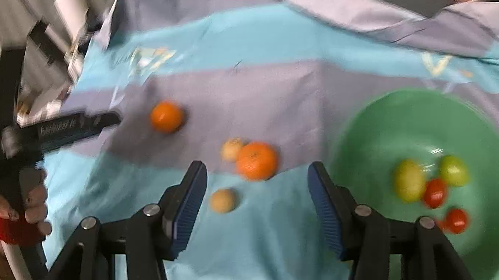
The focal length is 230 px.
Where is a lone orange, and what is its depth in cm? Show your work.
Location: (166, 116)
Endpoints: (155, 105), (179, 129)
Span in pixels = √((179 − 155)² + (129 − 105)²) = 34 px
Actual span ≈ 4.7 cm
Depth = focal length × actual span ÷ span in pixels = 230 × 4.7 ÷ 34 = 31.8 cm
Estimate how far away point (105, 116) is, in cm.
18.6
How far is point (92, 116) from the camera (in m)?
0.169
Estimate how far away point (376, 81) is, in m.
0.296
